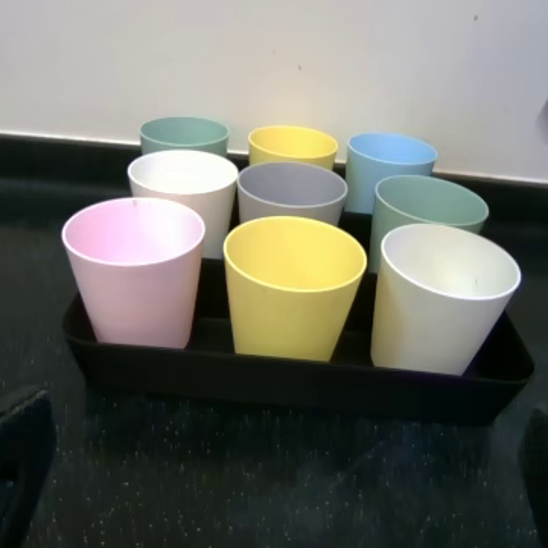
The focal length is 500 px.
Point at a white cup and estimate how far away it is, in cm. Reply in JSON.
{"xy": [449, 273], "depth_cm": 29.6}
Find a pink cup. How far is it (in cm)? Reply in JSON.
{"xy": [131, 236], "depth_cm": 29.7}
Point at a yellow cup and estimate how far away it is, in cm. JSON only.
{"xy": [294, 258], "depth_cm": 29.3}
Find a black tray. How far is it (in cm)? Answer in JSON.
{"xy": [200, 372], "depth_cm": 26.6}
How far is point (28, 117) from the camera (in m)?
0.488
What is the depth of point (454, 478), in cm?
25.3
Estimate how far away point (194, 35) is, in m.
0.438
